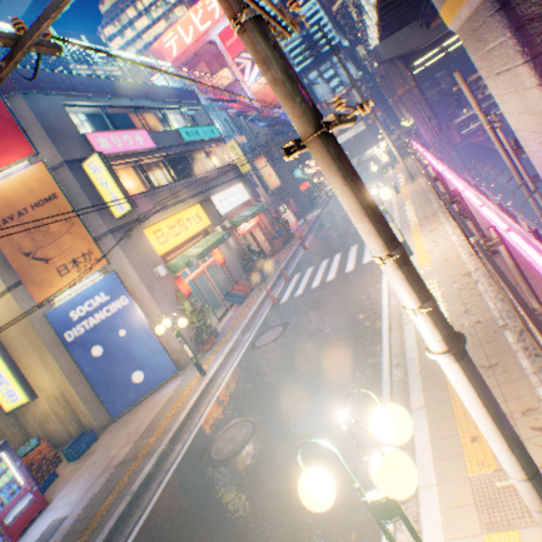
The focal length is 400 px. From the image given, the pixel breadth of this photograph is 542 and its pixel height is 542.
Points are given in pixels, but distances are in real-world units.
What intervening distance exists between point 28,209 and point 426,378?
13004mm

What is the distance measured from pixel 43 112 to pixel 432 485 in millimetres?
15884

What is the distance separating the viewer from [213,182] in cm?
2349

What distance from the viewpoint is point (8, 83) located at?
13004 mm

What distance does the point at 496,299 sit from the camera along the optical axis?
787 centimetres

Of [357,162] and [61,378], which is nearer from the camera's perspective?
[61,378]

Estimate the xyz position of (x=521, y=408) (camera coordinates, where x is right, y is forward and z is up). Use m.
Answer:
(3.08, 5.51, -1.66)

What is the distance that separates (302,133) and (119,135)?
55.1 feet

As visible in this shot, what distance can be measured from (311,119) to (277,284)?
1708 cm

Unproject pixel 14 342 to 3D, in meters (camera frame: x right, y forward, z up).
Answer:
(-9.03, 13.72, -2.44)

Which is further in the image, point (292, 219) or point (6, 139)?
point (292, 219)

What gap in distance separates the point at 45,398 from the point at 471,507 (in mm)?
14028

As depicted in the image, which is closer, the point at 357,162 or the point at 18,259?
the point at 18,259

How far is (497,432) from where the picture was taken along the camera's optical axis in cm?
312

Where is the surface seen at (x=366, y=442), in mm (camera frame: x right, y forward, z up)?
(1452, 6825, -2636)

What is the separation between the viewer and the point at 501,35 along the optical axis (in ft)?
18.3

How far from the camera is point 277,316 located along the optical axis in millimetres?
15262

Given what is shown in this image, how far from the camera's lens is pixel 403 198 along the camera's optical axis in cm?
2007

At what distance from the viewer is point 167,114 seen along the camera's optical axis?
23.6m

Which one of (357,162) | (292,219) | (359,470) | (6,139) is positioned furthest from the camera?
(357,162)

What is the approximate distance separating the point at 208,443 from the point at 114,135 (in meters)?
13.4

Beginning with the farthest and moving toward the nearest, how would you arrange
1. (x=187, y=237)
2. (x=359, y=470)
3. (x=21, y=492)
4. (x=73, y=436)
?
(x=187, y=237), (x=73, y=436), (x=21, y=492), (x=359, y=470)

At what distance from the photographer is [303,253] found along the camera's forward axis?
22946 mm
